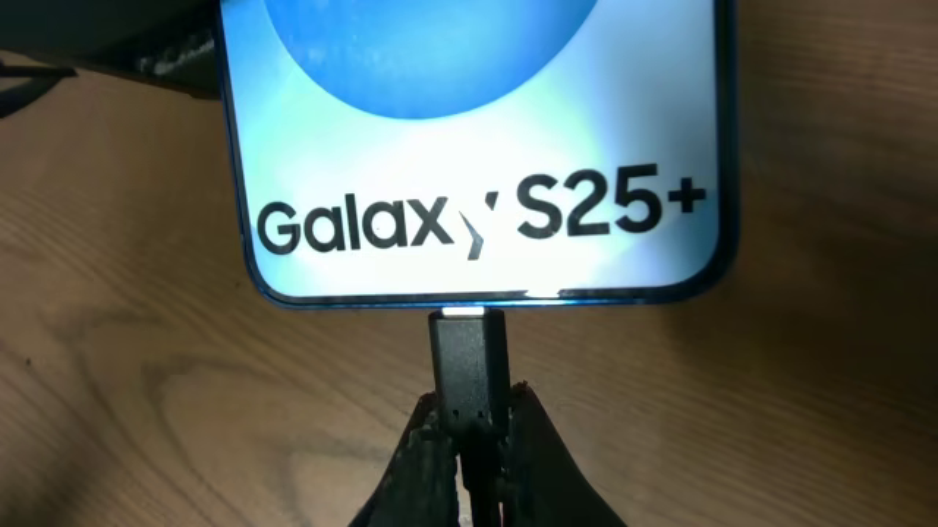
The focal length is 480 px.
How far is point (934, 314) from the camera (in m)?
0.214
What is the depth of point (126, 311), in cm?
33.0
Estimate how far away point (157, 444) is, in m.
0.290
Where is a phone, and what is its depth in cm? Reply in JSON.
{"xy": [484, 141], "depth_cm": 6.5}
